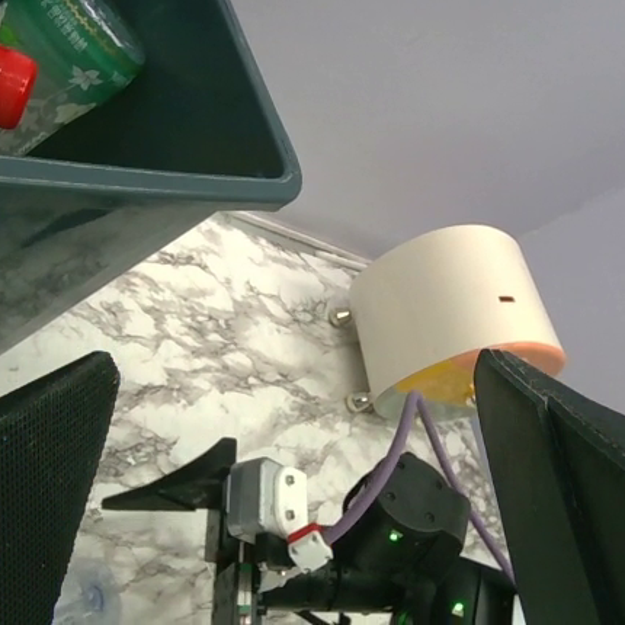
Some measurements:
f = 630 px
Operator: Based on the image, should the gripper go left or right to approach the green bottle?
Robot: Left.
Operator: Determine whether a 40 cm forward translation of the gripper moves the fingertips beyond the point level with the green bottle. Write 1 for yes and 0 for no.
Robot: 1
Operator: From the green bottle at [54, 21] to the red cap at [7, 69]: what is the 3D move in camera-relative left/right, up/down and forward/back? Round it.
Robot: Left: 1 cm; down: 3 cm; back: 3 cm.
